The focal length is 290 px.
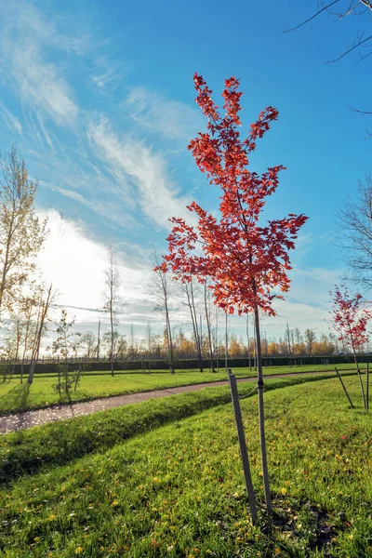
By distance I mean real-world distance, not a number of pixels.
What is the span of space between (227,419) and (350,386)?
1183 centimetres

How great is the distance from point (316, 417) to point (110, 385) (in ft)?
51.0

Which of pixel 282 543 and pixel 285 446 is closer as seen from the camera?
pixel 282 543

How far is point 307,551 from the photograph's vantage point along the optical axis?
305cm

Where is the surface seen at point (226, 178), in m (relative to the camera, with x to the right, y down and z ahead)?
(0.61, -1.51, 4.29)

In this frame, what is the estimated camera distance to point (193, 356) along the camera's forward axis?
79750mm

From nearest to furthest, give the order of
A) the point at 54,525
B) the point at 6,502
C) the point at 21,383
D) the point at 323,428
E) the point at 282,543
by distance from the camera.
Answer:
the point at 282,543 → the point at 54,525 → the point at 6,502 → the point at 323,428 → the point at 21,383

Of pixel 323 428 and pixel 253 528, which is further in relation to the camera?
pixel 323 428

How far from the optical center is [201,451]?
6.34 meters

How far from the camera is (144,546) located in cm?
326

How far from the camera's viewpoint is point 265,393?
50.4ft

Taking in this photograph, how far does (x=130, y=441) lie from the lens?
7.95m

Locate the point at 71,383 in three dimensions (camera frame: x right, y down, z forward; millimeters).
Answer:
(-7527, 6856, 18766)

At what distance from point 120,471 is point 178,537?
8.30 feet

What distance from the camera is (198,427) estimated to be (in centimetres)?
857

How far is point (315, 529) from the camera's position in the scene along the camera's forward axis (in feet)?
11.1

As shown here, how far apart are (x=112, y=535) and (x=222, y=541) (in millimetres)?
1360

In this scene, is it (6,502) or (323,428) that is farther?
(323,428)

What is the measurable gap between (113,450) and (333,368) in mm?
33908

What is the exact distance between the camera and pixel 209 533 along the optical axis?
11.2 ft

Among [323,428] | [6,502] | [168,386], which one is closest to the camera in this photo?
[6,502]

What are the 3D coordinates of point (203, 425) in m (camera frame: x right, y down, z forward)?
(0.53, 4.47, 8.74)

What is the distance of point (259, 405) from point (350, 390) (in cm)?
1452
